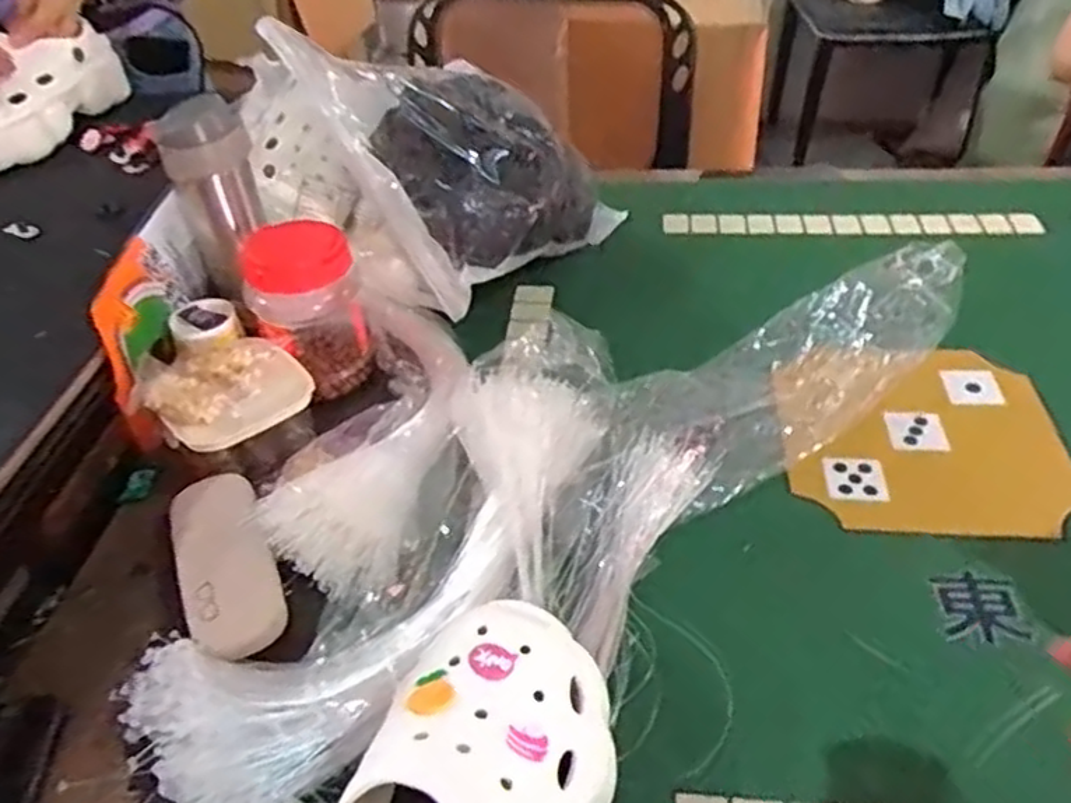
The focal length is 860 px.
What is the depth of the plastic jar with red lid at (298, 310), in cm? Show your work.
Edges: (286, 220), (326, 400)
Actual size ~ 15.8 cm
Size in the image = sqrt((326 - 286)**2 + (400 - 220)**2) = 184 px
Depth = focal length * actual size / size in the image = 860 * 15.8 / 184 = 73.8 cm
